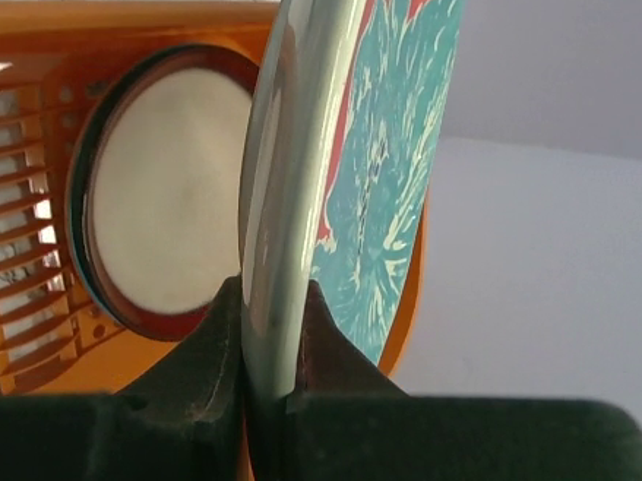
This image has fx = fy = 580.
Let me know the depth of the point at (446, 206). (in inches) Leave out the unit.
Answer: 26.6
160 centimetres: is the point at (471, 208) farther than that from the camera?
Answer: no
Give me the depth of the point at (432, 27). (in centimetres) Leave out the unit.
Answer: 22.2
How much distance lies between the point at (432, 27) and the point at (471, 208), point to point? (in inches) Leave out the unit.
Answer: 18.2
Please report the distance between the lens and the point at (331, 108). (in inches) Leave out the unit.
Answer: 3.2
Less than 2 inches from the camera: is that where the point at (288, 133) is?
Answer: no
